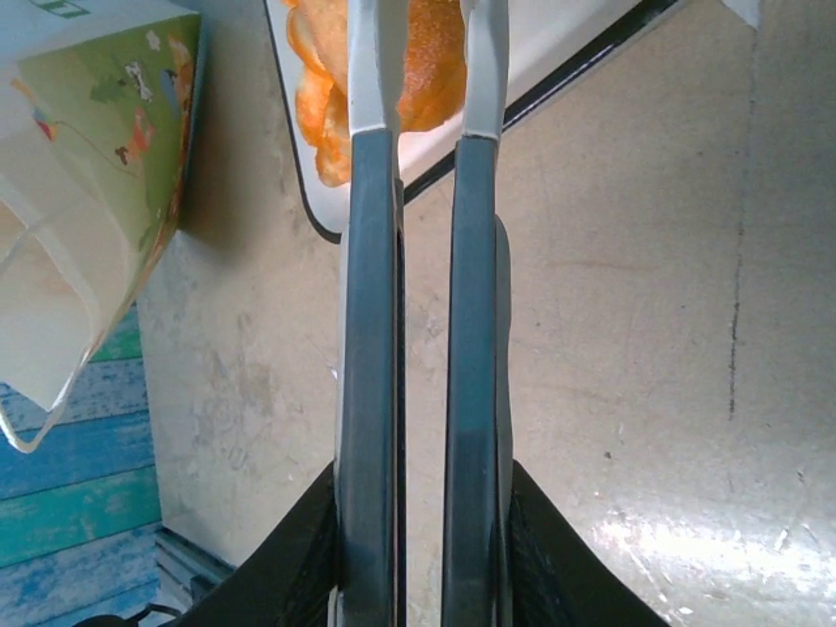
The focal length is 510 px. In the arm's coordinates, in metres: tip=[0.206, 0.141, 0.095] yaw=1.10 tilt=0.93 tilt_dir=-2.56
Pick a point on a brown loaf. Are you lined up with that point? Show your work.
Brown loaf: at (318, 22)
Where the gripper would land if lowered vertically: (660, 401)
Gap right in the image ≈ -0.111 m
Gap up in the image ≈ 0.137 m
Image right, in the arm's axes = (cos(yaw), sin(yaw)) = (cos(1.10), sin(1.10)) = (0.454, 0.891)
Image up, in the arm's axes = (-sin(yaw), cos(yaw)) = (-0.891, 0.454)
Move = gap right · image right + gap up · image up = -0.111 · (0.454, 0.891) + 0.137 · (-0.891, 0.454) = (-0.172, -0.037) m
Target = tip + move = (0.206, 0.141) + (-0.172, -0.037) = (0.034, 0.104) m
Length of the move = √((-0.172)² + (-0.037)²) = 0.176 m
Lined up (within 0.02 m)? 0.176 ≥ 0.02, so no
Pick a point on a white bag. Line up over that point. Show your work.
White bag: at (94, 98)
Where the gripper would land if lowered vertically: (660, 401)
Gap right in the image ≈ -0.298 m
Gap up in the image ≈ 0.147 m
Image right, in the arm's axes = (cos(yaw), sin(yaw)) = (cos(1.10), sin(1.10)) = (0.454, 0.891)
Image up, in the arm's axes = (-sin(yaw), cos(yaw)) = (-0.891, 0.454)
Move = gap right · image right + gap up · image up = -0.298 · (0.454, 0.891) + 0.147 · (-0.891, 0.454) = (-0.266, -0.199) m
Target = tip + move = (0.206, 0.141) + (-0.266, -0.199) = (-0.060, -0.058) m
Length of the move = √((-0.266)² + (-0.199)²) = 0.332 m
Already lined up (within 0.02 m)? 0.332 ≥ 0.02, so no
